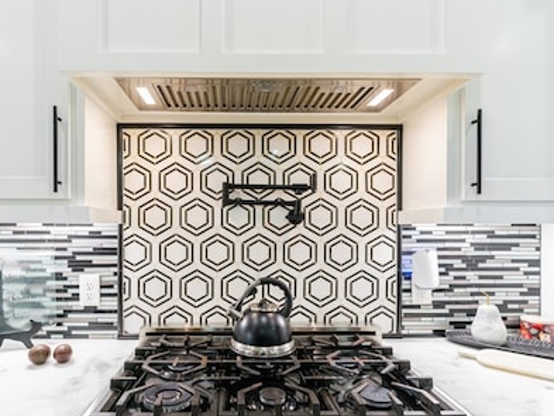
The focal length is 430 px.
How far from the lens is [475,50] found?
3.78 ft

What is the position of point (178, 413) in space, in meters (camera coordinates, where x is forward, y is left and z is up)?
(0.90, 0.21, -0.44)

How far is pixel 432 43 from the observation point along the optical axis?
1164 millimetres

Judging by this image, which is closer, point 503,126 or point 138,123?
point 503,126

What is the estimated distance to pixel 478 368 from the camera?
137cm

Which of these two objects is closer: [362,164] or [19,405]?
[19,405]

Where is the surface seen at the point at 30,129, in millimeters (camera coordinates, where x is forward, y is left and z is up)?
(1161, 692, 221)

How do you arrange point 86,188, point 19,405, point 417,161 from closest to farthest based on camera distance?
point 19,405
point 86,188
point 417,161

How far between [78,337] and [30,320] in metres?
0.18

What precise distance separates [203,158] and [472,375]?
1124mm

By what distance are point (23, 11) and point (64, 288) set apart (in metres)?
0.93

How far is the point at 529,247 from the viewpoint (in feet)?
5.70

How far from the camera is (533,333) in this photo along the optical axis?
1622mm

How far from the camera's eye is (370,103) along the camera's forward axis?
149 cm

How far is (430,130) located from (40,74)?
1.18 meters

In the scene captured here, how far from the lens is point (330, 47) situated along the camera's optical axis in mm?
1118

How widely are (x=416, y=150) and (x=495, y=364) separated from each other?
72 cm

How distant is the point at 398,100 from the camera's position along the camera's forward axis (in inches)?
57.3

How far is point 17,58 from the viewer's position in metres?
1.16

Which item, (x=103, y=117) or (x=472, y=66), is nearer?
(x=472, y=66)

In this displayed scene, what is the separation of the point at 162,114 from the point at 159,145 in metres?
0.11

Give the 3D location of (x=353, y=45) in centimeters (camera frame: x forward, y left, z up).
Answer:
(114, -19, 41)

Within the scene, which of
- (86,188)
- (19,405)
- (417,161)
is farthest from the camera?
(417,161)
